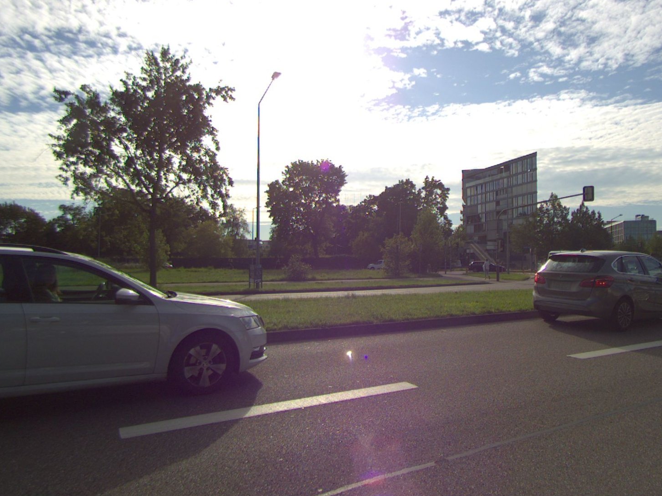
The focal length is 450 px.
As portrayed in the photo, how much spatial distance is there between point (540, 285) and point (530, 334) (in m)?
2.00

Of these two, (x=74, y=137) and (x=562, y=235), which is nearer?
(x=74, y=137)

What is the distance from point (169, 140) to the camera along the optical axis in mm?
20501

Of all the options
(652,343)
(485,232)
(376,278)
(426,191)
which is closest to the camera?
(652,343)

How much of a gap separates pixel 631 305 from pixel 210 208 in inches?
736

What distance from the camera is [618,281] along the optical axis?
8.56 m

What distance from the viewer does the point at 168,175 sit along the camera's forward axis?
21.9 metres

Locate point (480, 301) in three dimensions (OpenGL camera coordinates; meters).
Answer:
(3.63, -1.24, -10.72)

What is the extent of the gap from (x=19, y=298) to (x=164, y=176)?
65.7 feet

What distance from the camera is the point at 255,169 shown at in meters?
23.7

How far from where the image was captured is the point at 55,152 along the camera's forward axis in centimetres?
2023

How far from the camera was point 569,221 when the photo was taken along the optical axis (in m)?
76.6

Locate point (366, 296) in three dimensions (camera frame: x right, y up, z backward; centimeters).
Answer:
(97, -128, -1225)

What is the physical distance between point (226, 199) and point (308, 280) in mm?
8256

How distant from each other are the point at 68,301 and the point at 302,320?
14.3ft

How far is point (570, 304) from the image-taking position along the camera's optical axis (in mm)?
8811

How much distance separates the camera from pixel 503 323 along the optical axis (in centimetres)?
911

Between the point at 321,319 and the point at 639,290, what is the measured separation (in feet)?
21.9

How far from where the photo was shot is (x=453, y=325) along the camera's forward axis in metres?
8.75

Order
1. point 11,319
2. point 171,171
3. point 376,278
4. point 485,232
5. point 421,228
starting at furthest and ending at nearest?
point 421,228 > point 485,232 > point 376,278 > point 171,171 > point 11,319

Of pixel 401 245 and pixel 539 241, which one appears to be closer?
pixel 401 245

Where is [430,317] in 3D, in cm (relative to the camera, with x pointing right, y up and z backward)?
(203, -136, -907)

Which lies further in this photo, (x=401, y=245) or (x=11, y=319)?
(x=401, y=245)
